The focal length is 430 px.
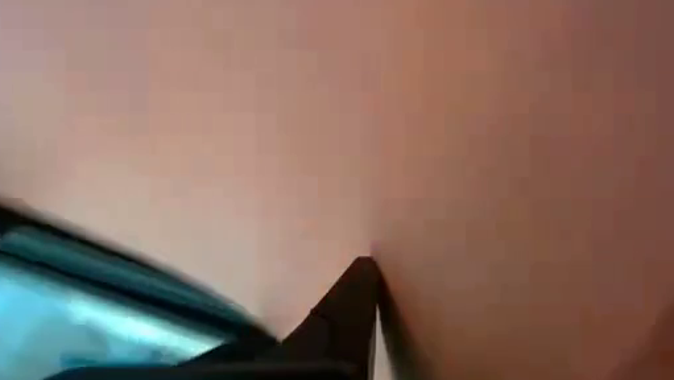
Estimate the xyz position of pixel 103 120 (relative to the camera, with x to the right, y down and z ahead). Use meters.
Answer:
(-0.096, -0.029, 0.178)

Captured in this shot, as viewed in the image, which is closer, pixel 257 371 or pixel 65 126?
pixel 257 371

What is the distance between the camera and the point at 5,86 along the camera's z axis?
182 millimetres

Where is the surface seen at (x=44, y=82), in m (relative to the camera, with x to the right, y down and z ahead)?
(-0.118, -0.043, 0.174)

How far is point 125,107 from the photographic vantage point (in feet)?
0.55

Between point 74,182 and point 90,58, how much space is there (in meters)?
0.08

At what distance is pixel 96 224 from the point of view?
0.757 feet

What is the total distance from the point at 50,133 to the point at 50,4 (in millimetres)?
69

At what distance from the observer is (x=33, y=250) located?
25.4cm

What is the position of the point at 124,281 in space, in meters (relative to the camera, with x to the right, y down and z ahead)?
(-0.124, 0.054, 0.248)

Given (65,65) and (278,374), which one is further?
(65,65)

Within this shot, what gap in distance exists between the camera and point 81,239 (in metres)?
0.25

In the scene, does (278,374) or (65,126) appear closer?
(278,374)

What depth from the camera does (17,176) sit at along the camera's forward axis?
0.738 ft

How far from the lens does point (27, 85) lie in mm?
178

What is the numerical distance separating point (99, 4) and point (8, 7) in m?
0.04

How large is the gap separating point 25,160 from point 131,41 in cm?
11.5

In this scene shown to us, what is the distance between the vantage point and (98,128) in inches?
7.16

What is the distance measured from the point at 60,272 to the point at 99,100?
0.14m

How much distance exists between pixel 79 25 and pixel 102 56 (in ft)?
0.04

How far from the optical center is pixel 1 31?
161mm
